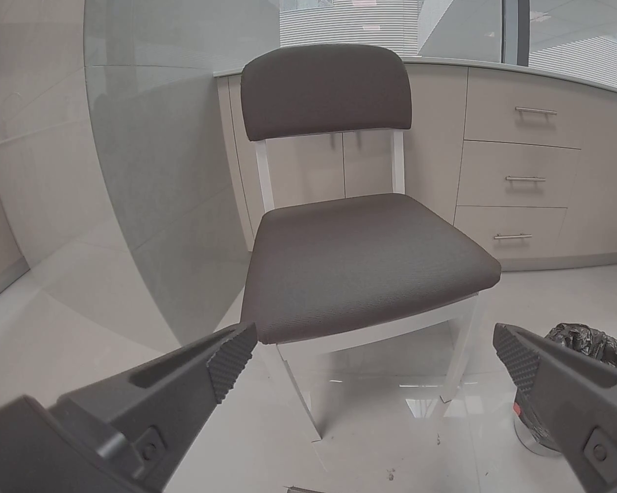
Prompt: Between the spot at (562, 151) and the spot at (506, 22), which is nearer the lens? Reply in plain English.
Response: From the camera's viewpoint, the closer of the spot at (506, 22) and the spot at (562, 151) is the spot at (562, 151).

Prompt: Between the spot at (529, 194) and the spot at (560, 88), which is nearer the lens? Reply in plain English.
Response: From the camera's viewpoint, the closer of the spot at (560, 88) and the spot at (529, 194) is the spot at (560, 88).

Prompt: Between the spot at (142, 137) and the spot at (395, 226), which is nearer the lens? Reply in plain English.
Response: From the camera's viewpoint, the closer of the spot at (395, 226) and the spot at (142, 137) is the spot at (395, 226).

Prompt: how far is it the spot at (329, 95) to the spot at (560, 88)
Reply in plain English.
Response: The distance from the spot at (329, 95) to the spot at (560, 88) is 0.722 metres.

